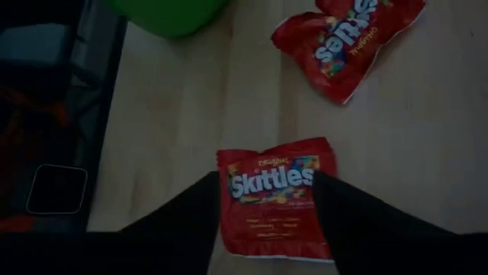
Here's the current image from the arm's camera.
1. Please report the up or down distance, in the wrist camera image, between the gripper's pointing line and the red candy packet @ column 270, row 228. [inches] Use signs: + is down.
2.0
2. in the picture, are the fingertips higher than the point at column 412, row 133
Nope.
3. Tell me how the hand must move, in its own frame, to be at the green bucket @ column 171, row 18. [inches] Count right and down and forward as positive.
-2.8, -3.0, 5.1
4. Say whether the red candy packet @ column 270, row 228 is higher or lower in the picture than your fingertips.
Lower.
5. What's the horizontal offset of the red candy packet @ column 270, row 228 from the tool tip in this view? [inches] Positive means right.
0.2
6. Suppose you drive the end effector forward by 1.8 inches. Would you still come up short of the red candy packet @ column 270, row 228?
Nope.
